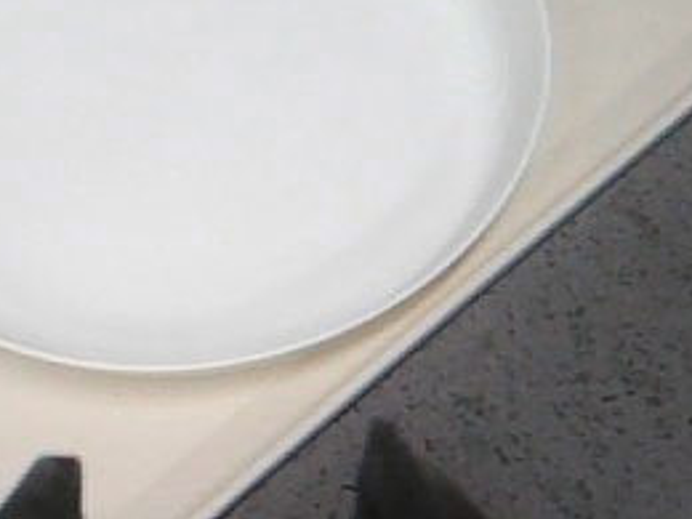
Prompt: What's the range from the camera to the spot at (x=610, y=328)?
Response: Close to 30.5 cm.

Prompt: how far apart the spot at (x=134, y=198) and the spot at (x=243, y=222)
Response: 2.8 cm or so.

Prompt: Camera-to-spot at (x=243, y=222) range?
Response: The camera is 31.4 cm from the spot at (x=243, y=222).

